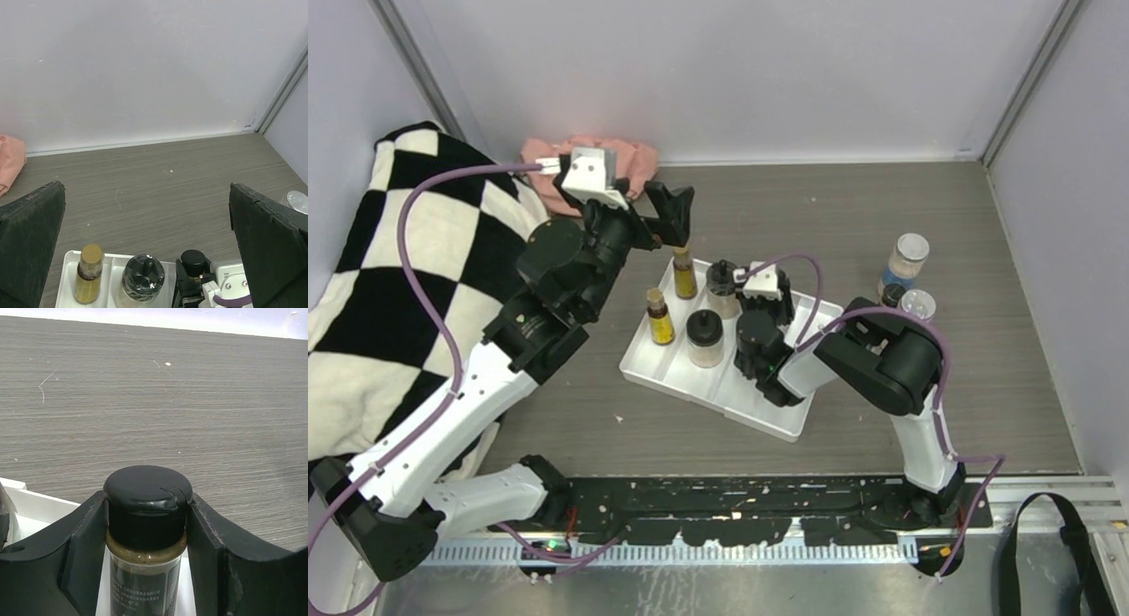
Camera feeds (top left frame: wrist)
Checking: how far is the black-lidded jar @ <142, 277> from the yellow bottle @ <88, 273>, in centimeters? Best guess: 8.0 cm.
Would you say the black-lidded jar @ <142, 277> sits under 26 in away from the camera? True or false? True
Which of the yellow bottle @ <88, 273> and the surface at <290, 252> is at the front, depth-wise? The surface at <290, 252>, it seems.
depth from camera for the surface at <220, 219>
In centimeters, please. I'd say 65.5 cm.
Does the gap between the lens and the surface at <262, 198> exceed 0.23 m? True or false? False
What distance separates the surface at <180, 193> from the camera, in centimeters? Roughly 68.2 cm.
